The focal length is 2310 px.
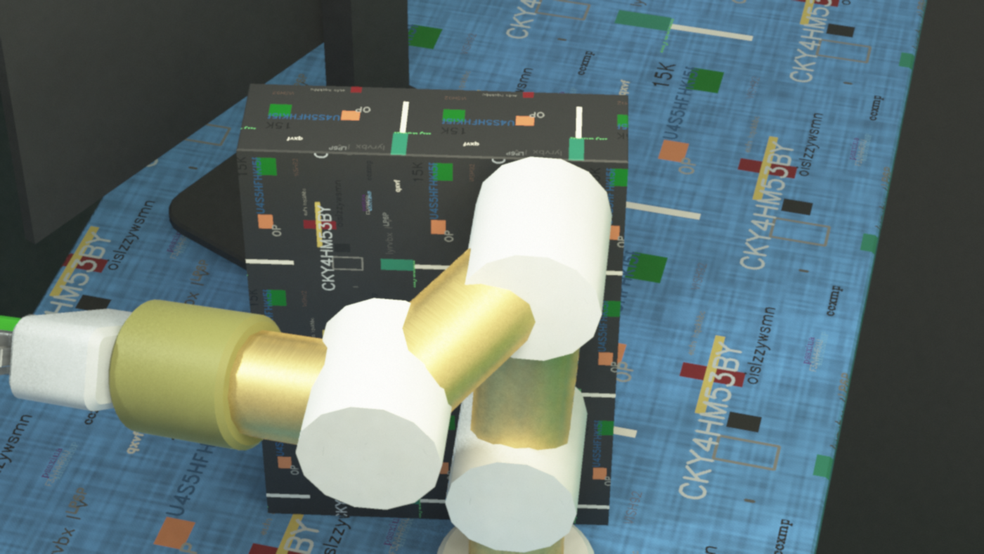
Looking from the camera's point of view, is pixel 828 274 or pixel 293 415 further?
pixel 828 274

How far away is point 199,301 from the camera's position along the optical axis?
1521mm

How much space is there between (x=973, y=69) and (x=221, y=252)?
1.897 meters

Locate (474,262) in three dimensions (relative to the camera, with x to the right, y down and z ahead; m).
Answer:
(-0.009, -0.007, 1.124)

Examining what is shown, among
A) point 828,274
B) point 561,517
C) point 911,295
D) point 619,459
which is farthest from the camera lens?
point 911,295

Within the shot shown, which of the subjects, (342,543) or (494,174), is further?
(342,543)

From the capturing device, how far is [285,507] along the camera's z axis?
1375 millimetres

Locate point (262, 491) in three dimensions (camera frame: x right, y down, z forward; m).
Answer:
(-0.138, 0.129, 1.393)

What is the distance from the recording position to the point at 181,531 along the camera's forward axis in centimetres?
136.9

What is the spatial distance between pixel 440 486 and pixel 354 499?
0.246 meters

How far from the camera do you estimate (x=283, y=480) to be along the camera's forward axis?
1.359 metres

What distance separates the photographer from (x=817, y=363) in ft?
4.853

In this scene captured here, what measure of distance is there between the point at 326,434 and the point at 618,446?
0.372 m

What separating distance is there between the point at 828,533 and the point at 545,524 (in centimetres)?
139.4

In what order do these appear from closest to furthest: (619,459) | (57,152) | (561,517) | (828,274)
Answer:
(561,517) < (57,152) < (619,459) < (828,274)

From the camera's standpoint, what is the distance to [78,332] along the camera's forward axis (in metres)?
1.146

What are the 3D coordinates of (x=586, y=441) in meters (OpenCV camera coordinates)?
(0.054, 0.094, 1.326)

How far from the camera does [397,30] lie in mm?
1511

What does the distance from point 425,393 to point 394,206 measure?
15.5 cm

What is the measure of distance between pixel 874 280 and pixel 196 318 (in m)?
1.850

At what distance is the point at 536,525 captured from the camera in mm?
1230

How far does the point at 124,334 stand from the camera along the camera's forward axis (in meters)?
1.151

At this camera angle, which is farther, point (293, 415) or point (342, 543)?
point (342, 543)
